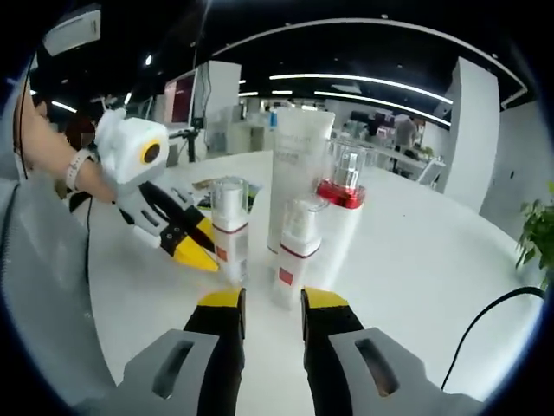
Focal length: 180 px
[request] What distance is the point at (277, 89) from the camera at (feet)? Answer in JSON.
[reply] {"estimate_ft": 14}
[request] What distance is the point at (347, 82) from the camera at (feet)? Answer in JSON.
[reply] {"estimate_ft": 13}
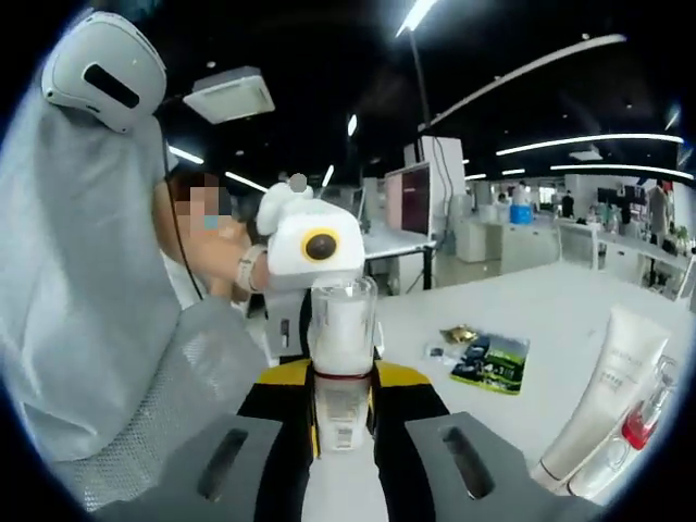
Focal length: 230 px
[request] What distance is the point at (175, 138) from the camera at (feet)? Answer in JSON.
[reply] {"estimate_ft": 9}
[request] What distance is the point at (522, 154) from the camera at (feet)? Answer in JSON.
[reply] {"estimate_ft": 11}
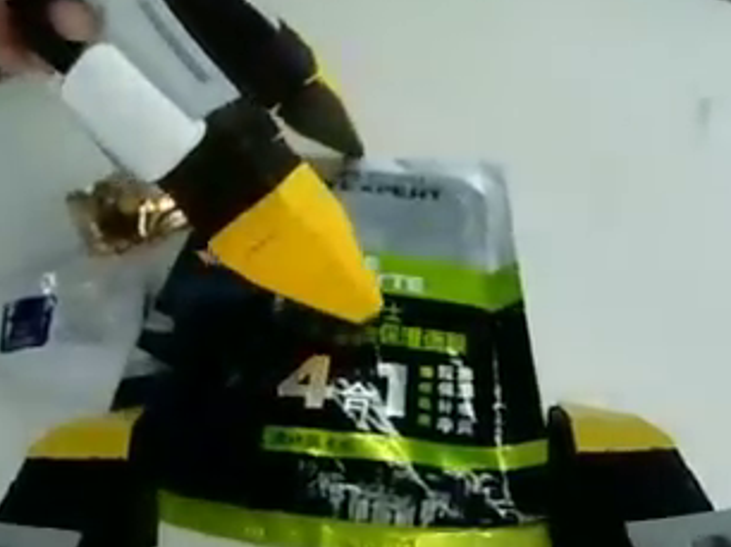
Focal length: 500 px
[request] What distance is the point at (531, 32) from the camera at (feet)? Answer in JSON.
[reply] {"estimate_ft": 1}
